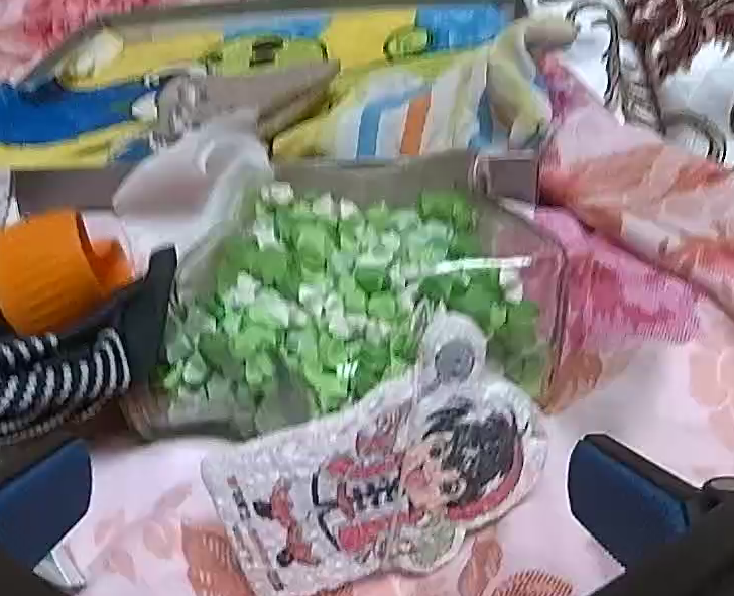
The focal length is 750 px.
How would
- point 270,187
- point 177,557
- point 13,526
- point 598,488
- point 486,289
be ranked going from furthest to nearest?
point 270,187 → point 486,289 → point 177,557 → point 598,488 → point 13,526

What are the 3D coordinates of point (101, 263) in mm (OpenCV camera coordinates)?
(-100, -12, 271)

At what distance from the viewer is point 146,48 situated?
559mm

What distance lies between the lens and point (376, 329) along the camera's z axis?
0.246 m

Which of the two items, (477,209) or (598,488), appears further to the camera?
(477,209)

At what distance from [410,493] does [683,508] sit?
0.396ft

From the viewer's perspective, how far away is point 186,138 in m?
0.330

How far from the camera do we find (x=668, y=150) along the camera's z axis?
324 mm

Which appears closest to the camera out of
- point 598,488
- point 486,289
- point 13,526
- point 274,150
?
point 13,526

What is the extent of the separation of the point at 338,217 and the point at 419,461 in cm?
11.7

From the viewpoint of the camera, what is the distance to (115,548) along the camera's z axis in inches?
8.83

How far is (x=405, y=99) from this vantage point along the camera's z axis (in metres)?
0.363

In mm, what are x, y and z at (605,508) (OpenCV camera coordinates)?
(39, 35, 116)

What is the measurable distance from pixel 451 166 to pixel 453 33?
25.6 centimetres

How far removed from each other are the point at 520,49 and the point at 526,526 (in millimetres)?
232

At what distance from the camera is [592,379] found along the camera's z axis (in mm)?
263

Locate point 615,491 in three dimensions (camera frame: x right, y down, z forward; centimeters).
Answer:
(4.0, 3.1, 11.3)

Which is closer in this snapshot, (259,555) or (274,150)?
(259,555)

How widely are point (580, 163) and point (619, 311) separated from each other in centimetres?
10.0

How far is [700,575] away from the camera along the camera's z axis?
6.6 centimetres

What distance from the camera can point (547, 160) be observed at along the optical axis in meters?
0.351

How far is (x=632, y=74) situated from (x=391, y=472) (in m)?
0.310

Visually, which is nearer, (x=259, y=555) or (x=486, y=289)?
(x=259, y=555)
